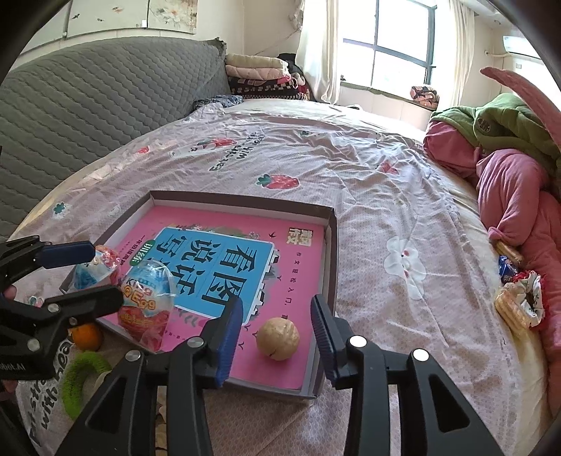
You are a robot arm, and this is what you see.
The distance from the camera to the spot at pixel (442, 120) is 55cm.
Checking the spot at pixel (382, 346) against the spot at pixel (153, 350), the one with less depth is the spot at pixel (153, 350).
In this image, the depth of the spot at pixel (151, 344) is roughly 14cm.
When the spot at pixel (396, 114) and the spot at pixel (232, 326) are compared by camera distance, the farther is the spot at pixel (396, 114).
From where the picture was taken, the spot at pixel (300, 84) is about 161cm away.
